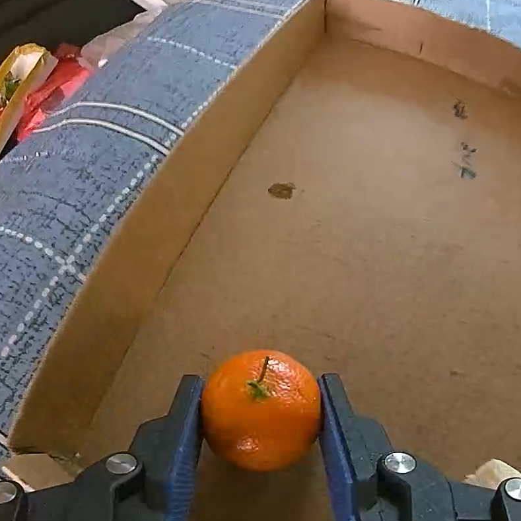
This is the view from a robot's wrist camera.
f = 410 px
Sorting detections by x descending, would the shallow cardboard tray at pixel (173, 165) come before or after an object sitting exactly at the image centre?
after

Which side of the shallow cardboard tray at pixel (173, 165) do I nudge, left or right, so it ends up closer to the middle of the image?
left

